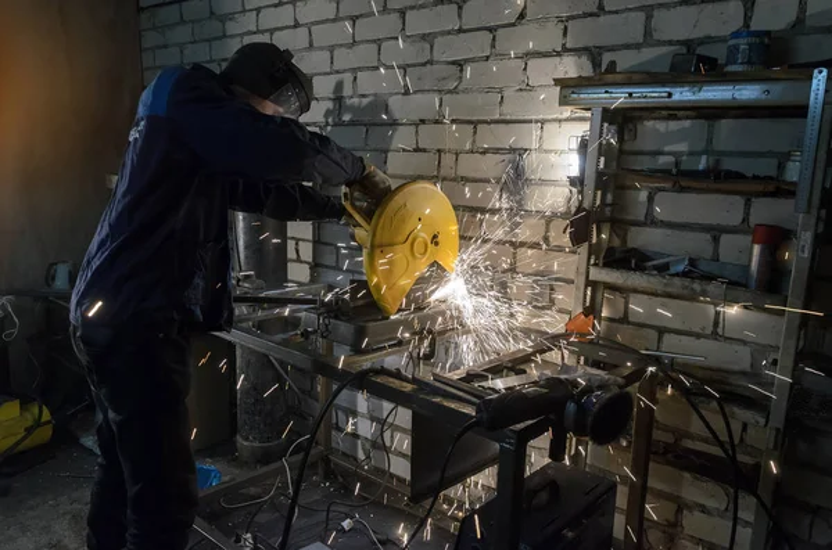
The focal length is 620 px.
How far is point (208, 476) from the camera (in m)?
2.861
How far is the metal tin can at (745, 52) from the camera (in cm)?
170.0
